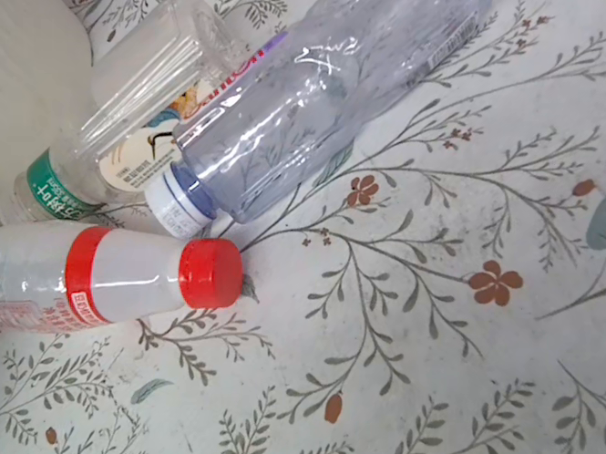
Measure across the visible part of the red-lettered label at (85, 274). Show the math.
Real span ≈ 4.4 cm
Edges: (84, 325), (87, 229)
Span in the image = √((87 - 84)² + (325 - 229)²) = 96 px
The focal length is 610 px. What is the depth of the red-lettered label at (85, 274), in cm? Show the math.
Distance = focal length × real span / span in the image = 610 × 4.4 / 96 = 28.0 cm
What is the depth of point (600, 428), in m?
0.205
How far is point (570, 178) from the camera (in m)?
0.244
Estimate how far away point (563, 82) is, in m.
0.263
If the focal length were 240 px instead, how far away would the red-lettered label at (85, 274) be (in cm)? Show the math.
Distance = focal length × real span / span in the image = 240 × 4.4 / 96 = 11.0 cm
